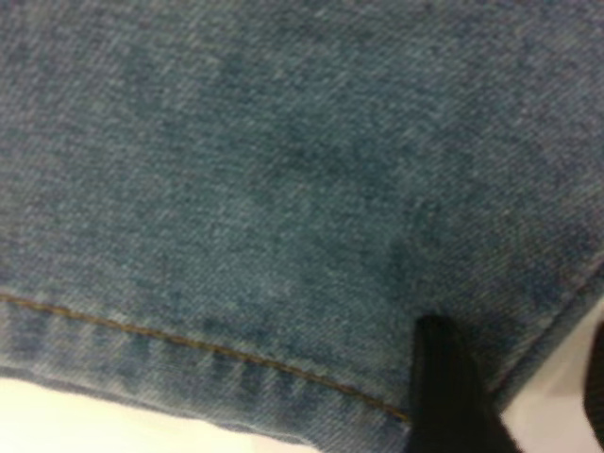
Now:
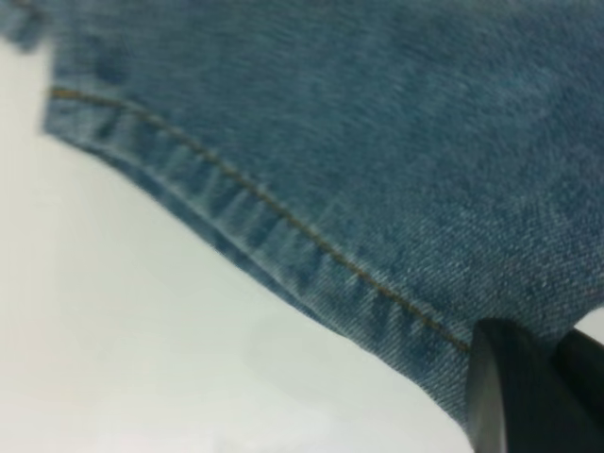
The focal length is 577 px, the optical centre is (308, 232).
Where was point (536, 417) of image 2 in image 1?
on the gripper
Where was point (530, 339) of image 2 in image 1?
on the gripper
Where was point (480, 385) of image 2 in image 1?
on the gripper
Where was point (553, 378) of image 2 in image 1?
on the gripper
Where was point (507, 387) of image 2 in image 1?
on the gripper
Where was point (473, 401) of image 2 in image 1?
on the gripper
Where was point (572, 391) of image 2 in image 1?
on the gripper
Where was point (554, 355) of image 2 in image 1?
on the gripper
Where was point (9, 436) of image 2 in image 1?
out of view
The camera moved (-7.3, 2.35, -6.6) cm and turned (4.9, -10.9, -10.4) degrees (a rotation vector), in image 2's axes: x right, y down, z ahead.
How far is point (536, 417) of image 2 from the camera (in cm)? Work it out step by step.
Match in image 1: it moves with the camera, so can't triangulate
Estimated depth ≈ 8.8 cm
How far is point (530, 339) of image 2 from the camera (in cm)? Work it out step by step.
Match in image 1: it moves with the camera, so can't triangulate
Estimated depth ≈ 11.4 cm
